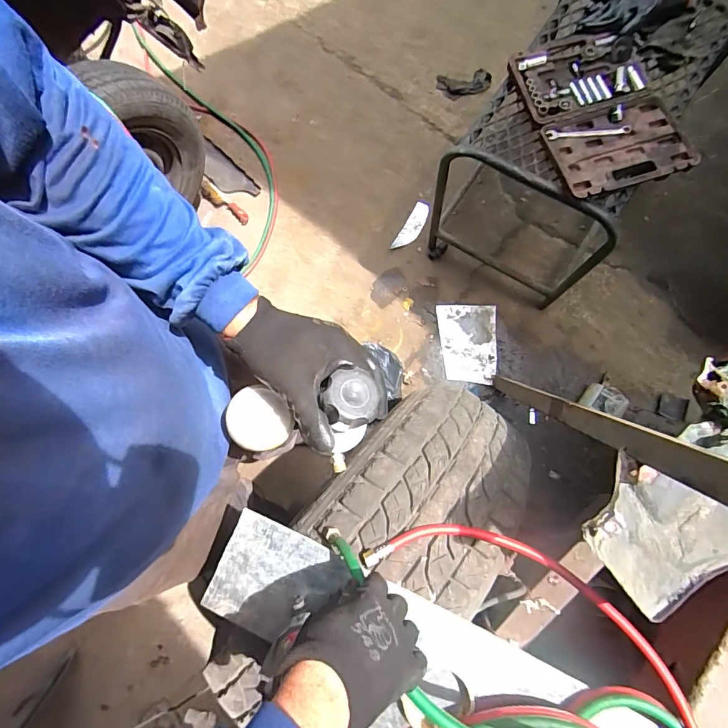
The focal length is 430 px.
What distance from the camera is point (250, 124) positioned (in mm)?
1728

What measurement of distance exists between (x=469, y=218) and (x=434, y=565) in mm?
1292

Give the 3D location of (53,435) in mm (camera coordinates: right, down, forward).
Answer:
(-164, 38, 224)

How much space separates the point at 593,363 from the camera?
1355 millimetres

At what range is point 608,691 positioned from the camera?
0.497 meters

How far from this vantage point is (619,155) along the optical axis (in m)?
0.930

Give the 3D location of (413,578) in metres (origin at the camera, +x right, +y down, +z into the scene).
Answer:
(0.065, 0.281, 0.557)

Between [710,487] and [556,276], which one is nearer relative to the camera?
[710,487]

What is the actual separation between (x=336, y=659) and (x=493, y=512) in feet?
1.126

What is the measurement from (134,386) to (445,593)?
18.58 inches

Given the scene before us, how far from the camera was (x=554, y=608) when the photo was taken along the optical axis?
29.93 inches

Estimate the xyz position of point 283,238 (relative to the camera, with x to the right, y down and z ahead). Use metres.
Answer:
(-0.297, -0.463, 1.568)

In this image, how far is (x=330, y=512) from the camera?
1.984 feet

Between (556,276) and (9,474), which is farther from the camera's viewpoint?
(556,276)

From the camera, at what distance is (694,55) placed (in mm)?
1012

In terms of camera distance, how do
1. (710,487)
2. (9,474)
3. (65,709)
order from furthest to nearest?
(65,709)
(710,487)
(9,474)

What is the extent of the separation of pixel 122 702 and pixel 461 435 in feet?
4.450

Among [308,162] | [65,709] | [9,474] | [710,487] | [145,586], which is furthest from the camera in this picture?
[308,162]

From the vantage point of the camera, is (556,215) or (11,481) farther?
(556,215)

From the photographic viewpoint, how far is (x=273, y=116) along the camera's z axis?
1.734 meters

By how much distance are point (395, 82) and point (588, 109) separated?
98.6 cm

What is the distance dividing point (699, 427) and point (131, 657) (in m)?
1.578

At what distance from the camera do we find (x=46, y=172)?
1.032 ft
